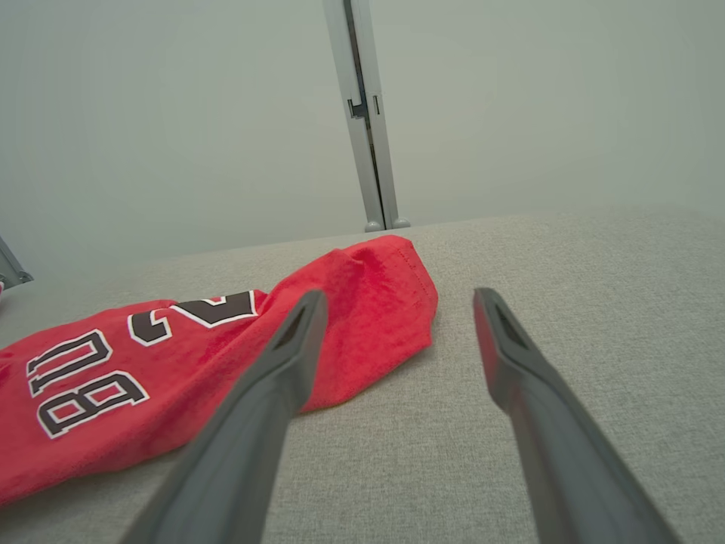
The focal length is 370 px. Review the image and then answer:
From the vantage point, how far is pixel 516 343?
0.286 feet

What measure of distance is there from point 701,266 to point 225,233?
0.89m

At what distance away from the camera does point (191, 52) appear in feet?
2.40

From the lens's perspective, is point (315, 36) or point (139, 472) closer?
point (139, 472)

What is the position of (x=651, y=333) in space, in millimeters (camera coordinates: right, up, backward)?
(209, -45, -253)

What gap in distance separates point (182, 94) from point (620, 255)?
827mm

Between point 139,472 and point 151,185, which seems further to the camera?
point 151,185

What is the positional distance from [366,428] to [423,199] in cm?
65.9

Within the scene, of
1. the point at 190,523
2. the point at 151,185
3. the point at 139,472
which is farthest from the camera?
the point at 151,185

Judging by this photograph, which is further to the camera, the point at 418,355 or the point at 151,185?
the point at 151,185

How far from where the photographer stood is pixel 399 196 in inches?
32.62

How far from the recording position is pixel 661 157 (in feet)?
2.36

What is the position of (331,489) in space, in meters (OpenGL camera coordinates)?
(-0.017, -0.122, -0.208)

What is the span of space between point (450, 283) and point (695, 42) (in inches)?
28.69

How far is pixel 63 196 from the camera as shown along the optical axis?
0.92 meters

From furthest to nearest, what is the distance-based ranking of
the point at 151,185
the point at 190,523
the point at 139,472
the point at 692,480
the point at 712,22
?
the point at 151,185
the point at 712,22
the point at 139,472
the point at 692,480
the point at 190,523

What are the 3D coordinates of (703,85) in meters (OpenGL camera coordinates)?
(0.652, 0.359, -0.644)

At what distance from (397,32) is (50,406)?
72.9cm

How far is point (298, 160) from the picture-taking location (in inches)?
32.18

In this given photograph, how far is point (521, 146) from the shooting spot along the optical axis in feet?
2.44

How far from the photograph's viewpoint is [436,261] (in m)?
0.39

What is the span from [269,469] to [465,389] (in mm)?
198

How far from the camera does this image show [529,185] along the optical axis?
0.78 meters
